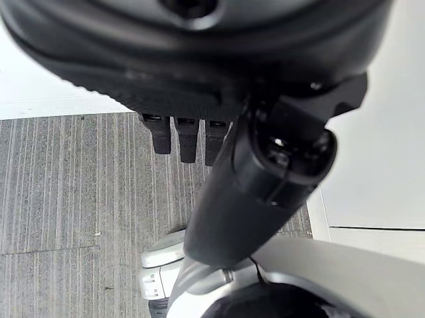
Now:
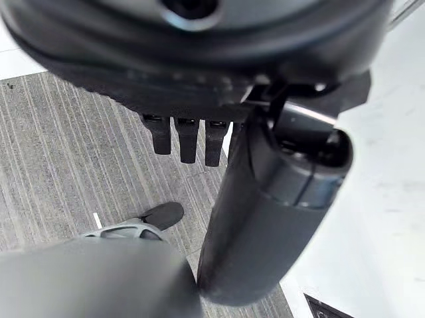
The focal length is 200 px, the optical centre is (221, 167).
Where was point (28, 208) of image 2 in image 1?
[128, 225]
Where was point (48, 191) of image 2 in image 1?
[146, 214]
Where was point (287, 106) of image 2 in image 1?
moved
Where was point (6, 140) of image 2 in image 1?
[127, 162]
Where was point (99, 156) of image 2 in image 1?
[192, 193]
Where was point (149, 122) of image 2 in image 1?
on the gripper
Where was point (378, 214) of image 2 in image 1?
out of view
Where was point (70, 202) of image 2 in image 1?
[159, 229]
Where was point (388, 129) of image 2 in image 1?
out of view
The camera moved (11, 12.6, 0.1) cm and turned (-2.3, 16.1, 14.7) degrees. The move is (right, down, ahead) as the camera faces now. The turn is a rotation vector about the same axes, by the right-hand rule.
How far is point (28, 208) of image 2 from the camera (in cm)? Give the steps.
Match in image 1: (128, 225)
Lens distortion: small
Corrected for the turn = (128, 225) rotated by (2.3, -16.1, -14.7) degrees = (72, 259)
Parallax in y = 259 − 208 = 51 px
Pixels from centre = 259 − 167 = 92 px
Depth = (focal length × move down − pixels from centre × move ahead) ÷ parallax = (200 × 12.6 − 92 × 0.1) ÷ 51 = (2520 − 9.2) ÷ 51 = 2510.8 ÷ 51 = 49.2 cm
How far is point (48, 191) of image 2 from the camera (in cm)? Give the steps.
Match in image 1: (146, 214)
Lens distortion: small
Corrected for the turn = (146, 214) rotated by (2.3, -16.1, -14.7) degrees = (91, 240)
Parallax in y = 240 − 191 = 49 px
Pixels from centre = 240 − 167 = 73 px
Depth = (focal length × move down − pixels from centre × move ahead) ÷ parallax = (200 × 12.6 − 73 × 0.1) ÷ 49 = (2520 − 7.3) ÷ 49 = 2512.7 ÷ 49 = 51.3 cm
